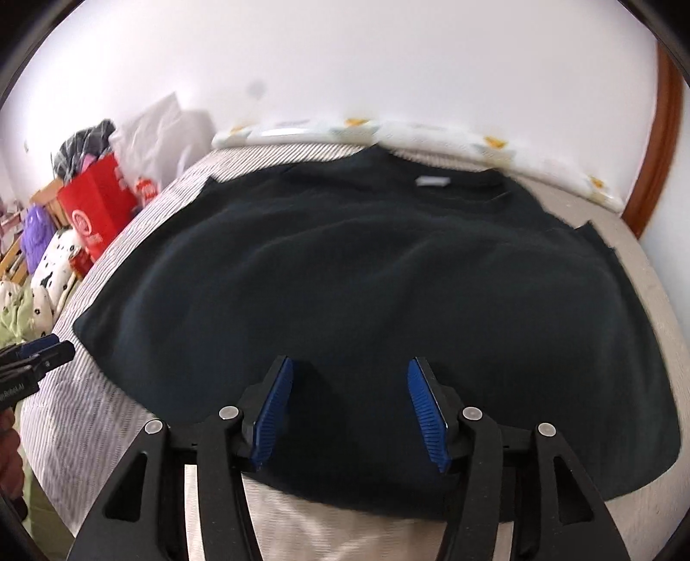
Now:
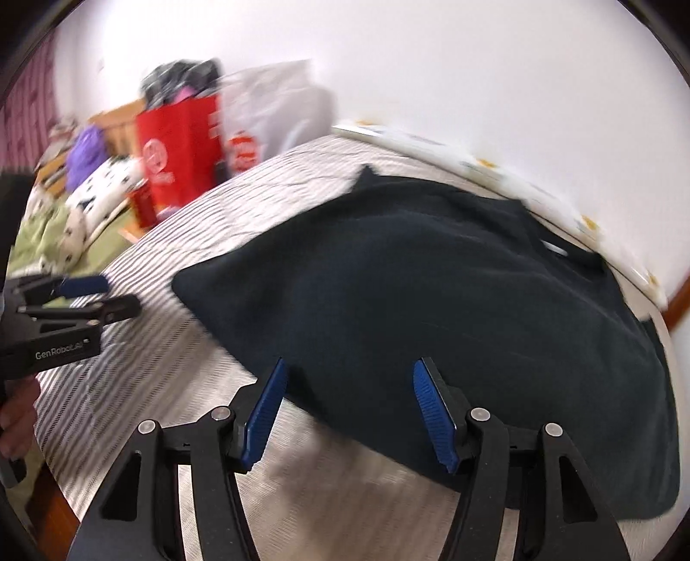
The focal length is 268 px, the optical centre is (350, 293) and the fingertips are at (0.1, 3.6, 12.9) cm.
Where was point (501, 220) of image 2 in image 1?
[352, 176]
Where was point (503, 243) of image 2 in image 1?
[356, 200]
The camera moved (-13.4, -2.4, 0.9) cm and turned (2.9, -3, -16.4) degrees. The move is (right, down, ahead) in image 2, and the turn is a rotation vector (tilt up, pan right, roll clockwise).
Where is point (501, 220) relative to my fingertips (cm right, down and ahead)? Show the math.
Same point in image 1: (352, 176)
Lens distortion: too large to triangulate
Depth: about 27.8 cm
Right of the camera: about 18.2 cm
Down from the camera: about -8.8 cm
From the fingertips = (right, down, depth) - fingertips = (18.2, -8.8, 27.8) - (0.1, 3.6, 12.9) = (18.1, -12.4, 14.9) cm
Would the fingertips close on that exact spot? no
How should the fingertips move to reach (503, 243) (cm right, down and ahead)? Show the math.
Same point in image 1: (356, 200)
Lens distortion: too large to triangulate
Depth: about 26.2 cm
Right of the camera: about 17.2 cm
Down from the camera: about -5.6 cm
From the fingertips = (right, down, depth) - fingertips = (17.2, -5.6, 26.2) - (0.1, 3.6, 12.9) = (17.1, -9.2, 13.3) cm
Would the fingertips close on that exact spot? no
